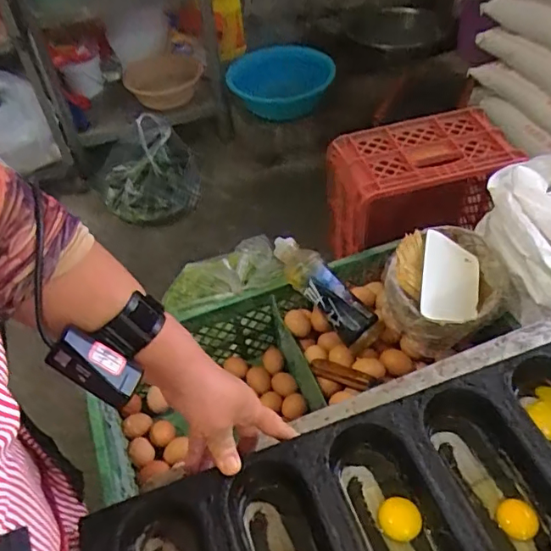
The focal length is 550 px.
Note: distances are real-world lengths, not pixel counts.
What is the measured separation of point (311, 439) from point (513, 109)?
1.599 m

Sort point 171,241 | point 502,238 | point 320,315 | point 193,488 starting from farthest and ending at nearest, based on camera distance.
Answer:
point 171,241 → point 320,315 → point 502,238 → point 193,488

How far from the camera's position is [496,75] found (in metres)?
1.732

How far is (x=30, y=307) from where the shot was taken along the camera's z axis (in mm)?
412

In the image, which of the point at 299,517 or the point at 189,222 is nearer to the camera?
the point at 299,517

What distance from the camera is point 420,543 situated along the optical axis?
1.539ft

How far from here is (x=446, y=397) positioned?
0.538 metres

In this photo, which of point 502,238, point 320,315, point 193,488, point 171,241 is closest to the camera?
point 193,488

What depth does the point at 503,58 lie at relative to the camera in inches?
65.26

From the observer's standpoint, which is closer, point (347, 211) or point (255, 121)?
point (347, 211)

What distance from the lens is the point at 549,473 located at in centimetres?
47.1

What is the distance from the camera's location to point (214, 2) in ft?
5.969

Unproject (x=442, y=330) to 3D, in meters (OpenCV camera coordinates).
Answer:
(0.240, 0.079, 0.786)

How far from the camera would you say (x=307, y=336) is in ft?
3.148

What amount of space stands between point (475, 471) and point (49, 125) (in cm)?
172.9

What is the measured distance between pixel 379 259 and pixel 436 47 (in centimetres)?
145.4

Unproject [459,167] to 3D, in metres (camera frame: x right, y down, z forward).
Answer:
(0.310, -0.182, 0.919)

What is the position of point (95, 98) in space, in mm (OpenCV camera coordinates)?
(-673, -661, 2042)

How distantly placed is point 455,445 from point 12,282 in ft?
1.373

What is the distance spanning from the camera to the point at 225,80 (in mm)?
1934

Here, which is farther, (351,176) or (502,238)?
(351,176)

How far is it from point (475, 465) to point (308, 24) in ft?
5.842

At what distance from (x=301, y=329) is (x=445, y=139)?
0.439 m
